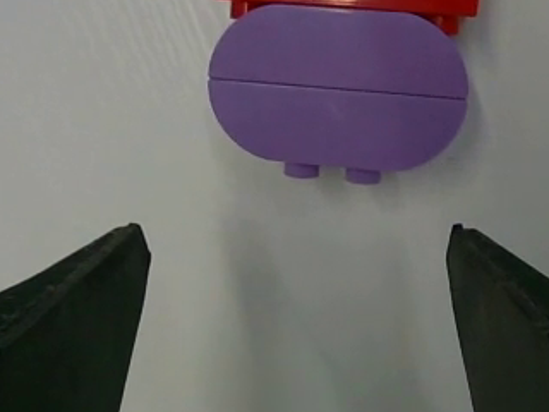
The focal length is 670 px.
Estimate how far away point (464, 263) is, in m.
0.14
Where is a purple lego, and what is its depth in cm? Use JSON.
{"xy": [359, 93], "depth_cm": 16.1}
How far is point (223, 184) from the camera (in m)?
0.20
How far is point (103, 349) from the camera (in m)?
0.12
